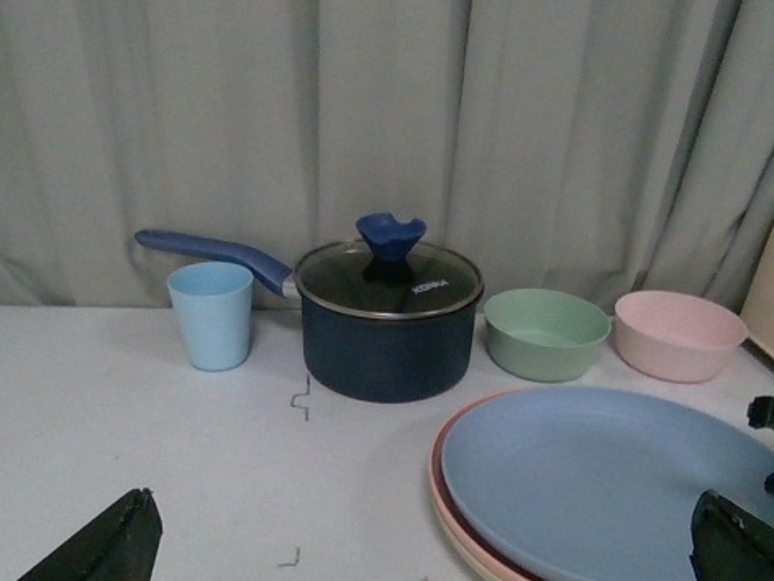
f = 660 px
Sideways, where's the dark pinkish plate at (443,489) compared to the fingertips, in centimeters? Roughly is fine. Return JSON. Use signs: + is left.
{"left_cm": -5}
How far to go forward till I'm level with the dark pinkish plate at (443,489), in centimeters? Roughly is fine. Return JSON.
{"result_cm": 26}
